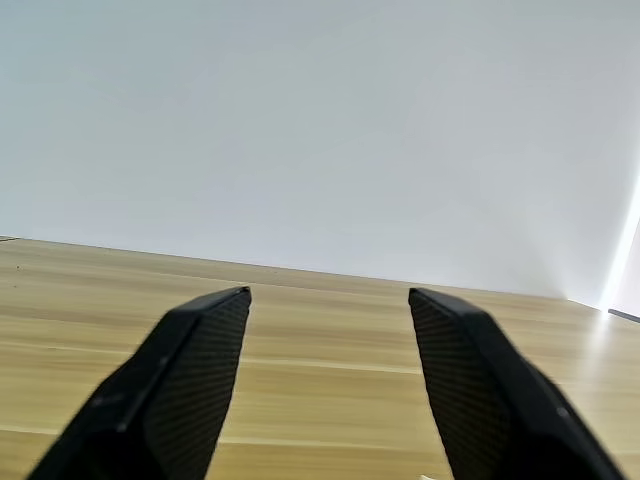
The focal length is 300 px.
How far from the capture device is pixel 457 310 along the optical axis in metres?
0.075

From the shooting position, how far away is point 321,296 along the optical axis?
0.554 metres

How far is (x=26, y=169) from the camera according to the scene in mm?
568

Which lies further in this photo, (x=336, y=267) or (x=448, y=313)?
(x=336, y=267)

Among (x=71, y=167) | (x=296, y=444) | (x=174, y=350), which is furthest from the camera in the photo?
(x=71, y=167)

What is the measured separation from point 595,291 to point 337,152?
0.723 meters

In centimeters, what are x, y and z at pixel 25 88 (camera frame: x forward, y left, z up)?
(53.2, 54.0, 30.8)

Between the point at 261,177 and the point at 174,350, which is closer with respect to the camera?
the point at 174,350

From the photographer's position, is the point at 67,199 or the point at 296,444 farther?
the point at 67,199

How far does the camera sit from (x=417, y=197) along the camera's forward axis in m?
0.651

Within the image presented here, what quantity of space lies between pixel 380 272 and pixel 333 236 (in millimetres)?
138

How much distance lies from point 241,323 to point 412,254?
62.9 centimetres

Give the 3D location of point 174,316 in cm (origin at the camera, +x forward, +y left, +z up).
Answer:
(7.1, 3.5, -1.3)

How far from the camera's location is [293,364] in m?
0.338

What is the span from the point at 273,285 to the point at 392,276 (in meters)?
0.280

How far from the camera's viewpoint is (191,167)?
1.953 feet

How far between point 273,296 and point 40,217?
0.500 m

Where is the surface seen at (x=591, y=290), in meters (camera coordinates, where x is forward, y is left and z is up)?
(0.747, -0.658, -0.077)

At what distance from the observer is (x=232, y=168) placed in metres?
0.604

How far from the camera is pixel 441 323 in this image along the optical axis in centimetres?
7.9

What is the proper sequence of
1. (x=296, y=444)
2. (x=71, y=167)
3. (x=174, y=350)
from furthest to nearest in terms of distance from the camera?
(x=71, y=167), (x=296, y=444), (x=174, y=350)

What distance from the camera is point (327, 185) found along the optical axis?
24.71 inches

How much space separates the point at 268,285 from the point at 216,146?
29.0cm
